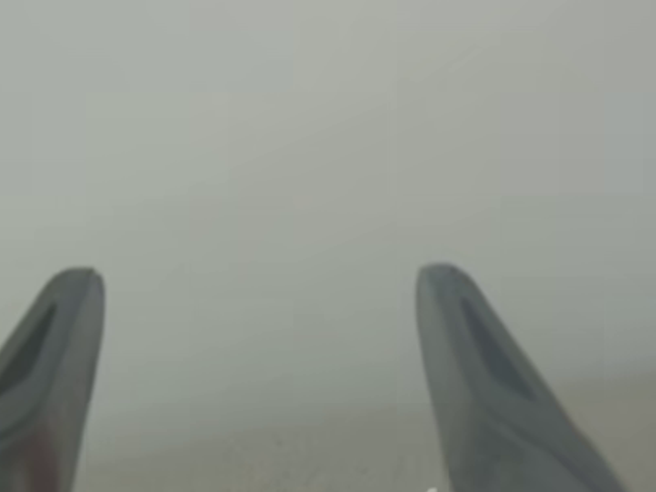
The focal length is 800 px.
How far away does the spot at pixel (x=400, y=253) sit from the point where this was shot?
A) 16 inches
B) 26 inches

B)

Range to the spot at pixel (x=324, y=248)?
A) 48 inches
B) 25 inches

B)

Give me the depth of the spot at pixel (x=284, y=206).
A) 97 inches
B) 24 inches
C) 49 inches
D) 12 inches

B)

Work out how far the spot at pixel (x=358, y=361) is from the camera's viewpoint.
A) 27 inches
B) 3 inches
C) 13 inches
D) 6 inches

A)

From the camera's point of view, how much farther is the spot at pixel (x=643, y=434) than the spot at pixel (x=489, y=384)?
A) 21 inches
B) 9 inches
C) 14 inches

C)

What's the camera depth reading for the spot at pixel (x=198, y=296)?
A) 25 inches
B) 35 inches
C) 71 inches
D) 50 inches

A)

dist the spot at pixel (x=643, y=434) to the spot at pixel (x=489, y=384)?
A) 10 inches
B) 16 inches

B)

